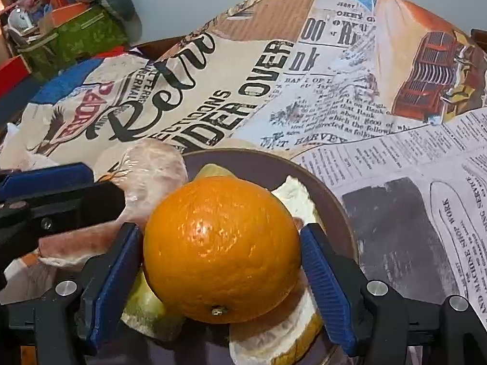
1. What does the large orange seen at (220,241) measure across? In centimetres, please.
6.0 cm
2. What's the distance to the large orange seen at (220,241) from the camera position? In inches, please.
3.9 in from the camera.
